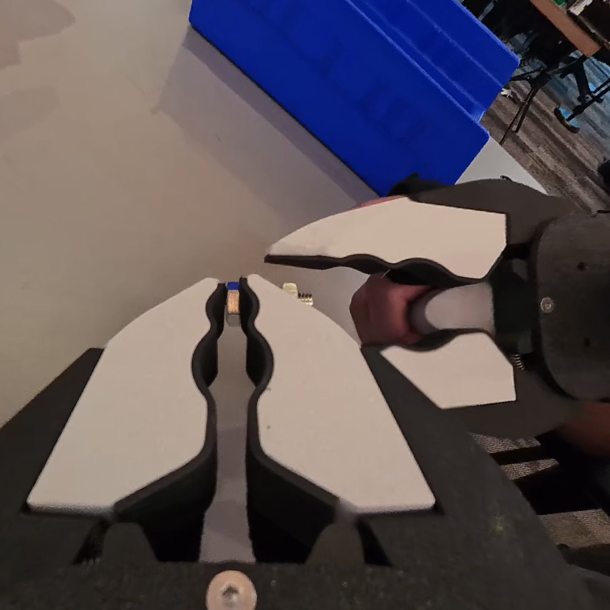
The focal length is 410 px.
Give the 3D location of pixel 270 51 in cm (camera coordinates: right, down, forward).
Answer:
(-3.5, -22.1, 36.4)

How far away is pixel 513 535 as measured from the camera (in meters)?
0.065

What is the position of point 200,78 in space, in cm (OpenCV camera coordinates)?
(-9.6, -19.9, 35.5)

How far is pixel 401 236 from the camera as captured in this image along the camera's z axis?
0.156 meters

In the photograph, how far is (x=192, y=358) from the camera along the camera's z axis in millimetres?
88

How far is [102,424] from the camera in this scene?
70mm

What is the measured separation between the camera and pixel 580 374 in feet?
0.574

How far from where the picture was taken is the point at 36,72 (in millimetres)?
261

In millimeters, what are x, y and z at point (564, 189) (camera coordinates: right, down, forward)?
(1558, -716, 2912)

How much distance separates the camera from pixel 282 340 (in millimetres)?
97

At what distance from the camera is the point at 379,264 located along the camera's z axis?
6.01 inches

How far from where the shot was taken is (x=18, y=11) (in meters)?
0.276

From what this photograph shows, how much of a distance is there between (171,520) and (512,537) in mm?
52
